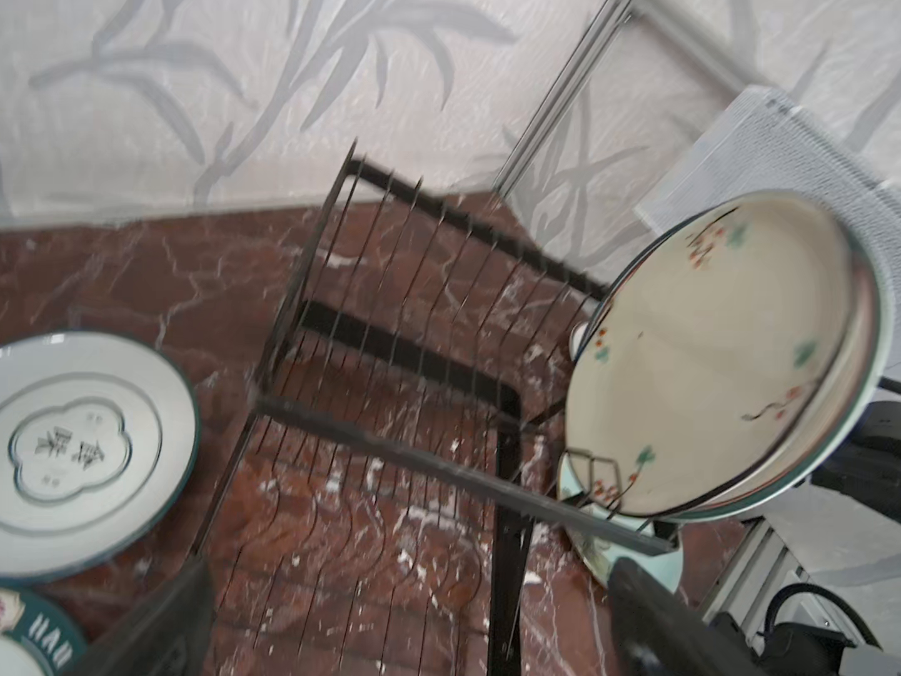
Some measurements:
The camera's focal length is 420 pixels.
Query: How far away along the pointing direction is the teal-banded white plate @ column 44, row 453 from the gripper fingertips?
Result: 214mm
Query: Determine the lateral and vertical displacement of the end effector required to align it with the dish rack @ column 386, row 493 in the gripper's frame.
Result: left by 26mm, then down by 255mm
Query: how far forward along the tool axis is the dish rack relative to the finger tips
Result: 279mm
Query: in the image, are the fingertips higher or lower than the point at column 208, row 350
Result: lower
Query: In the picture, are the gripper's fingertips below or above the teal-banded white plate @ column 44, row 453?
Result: below
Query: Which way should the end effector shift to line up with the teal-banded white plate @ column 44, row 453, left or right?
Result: left
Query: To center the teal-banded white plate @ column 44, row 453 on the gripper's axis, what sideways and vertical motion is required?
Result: left by 308mm, then down by 149mm
